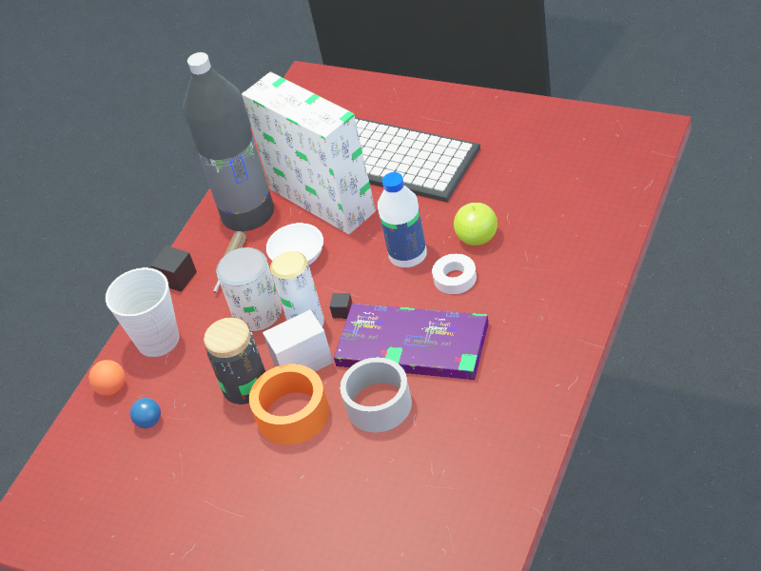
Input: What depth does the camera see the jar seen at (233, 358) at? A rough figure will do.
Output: Approximately 1.8 meters.
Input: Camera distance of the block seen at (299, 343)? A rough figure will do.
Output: That's 1.8 meters.
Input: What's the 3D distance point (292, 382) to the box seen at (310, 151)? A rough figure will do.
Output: About 0.4 meters apart.
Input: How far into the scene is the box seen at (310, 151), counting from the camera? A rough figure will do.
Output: I'd say 1.9 meters.
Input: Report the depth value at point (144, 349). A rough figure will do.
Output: It's about 1.9 meters away.
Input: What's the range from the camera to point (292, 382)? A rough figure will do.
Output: Approximately 1.8 meters.
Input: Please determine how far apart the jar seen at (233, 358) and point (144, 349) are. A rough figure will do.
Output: I'd say 0.2 meters.
